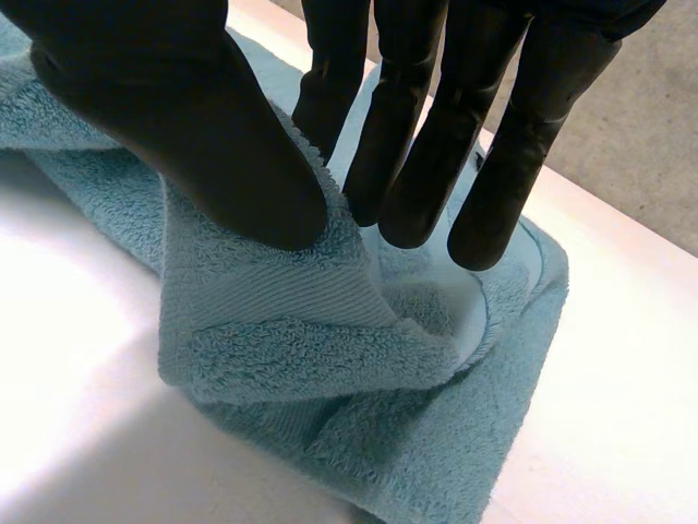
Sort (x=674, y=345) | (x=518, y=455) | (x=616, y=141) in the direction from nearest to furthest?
(x=518, y=455) → (x=674, y=345) → (x=616, y=141)

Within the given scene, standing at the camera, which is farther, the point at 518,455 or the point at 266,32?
the point at 266,32

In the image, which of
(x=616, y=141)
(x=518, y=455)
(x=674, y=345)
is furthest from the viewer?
(x=616, y=141)

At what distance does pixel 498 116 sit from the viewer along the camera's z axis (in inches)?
24.05

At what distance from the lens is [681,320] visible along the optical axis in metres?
0.444

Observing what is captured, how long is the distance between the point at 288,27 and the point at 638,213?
56.5cm

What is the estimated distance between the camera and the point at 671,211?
1.796ft

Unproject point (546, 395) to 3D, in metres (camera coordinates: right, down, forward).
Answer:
(0.155, 0.106, 0.328)

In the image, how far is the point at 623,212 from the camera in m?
0.574

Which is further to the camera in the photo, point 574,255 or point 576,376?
point 574,255

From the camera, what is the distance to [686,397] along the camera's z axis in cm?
37.2

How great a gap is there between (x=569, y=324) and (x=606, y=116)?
0.318 meters

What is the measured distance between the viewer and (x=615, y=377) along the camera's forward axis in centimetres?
36.3

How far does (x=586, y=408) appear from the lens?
33.1 cm

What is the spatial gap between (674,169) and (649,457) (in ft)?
1.255

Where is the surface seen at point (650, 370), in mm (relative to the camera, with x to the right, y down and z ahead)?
(273, 100, 380)

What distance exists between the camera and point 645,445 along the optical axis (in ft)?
1.069

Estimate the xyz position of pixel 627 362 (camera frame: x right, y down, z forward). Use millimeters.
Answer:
(251, 93, 378)

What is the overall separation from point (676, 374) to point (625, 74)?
1.183 feet

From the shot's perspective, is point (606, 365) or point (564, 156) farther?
point (564, 156)

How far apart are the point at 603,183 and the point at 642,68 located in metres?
0.143

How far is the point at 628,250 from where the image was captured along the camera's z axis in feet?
1.675

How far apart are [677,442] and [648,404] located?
0.032m
